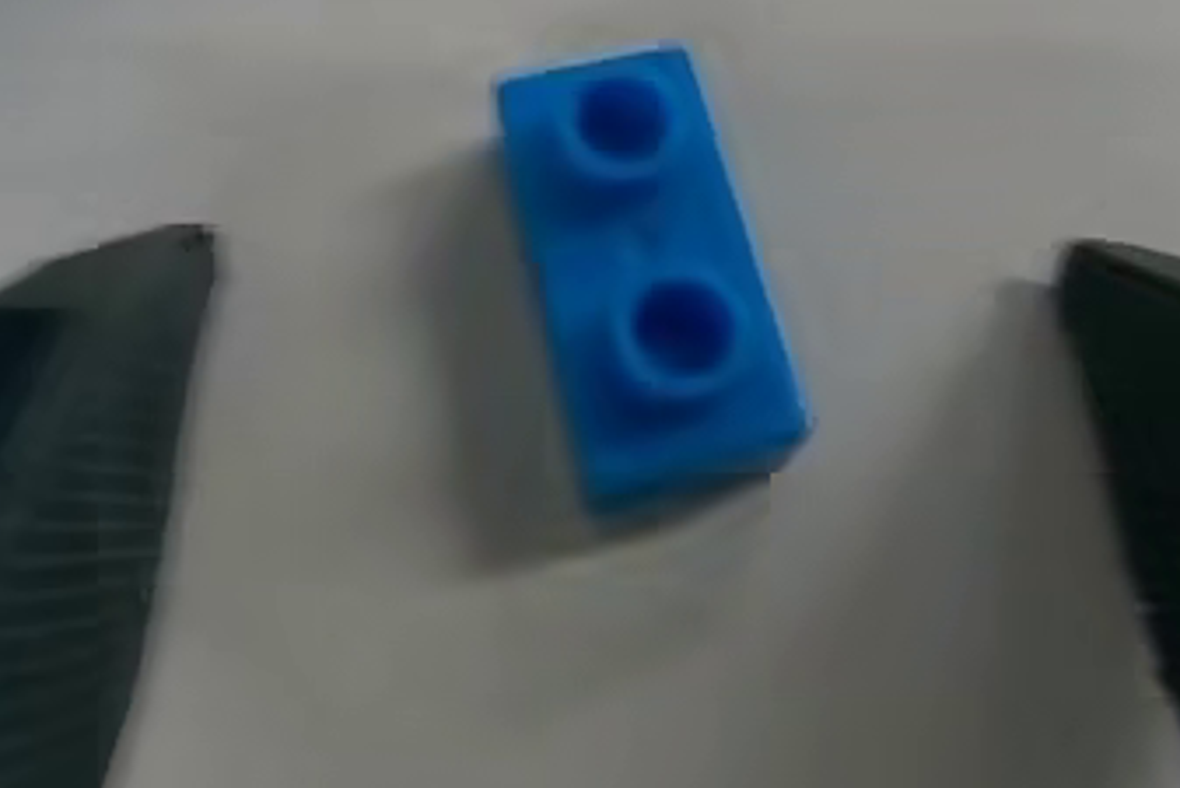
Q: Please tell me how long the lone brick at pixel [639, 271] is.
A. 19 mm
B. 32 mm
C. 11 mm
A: B
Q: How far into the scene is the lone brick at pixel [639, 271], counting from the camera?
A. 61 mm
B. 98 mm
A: B
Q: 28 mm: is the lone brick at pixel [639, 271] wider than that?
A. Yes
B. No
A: B
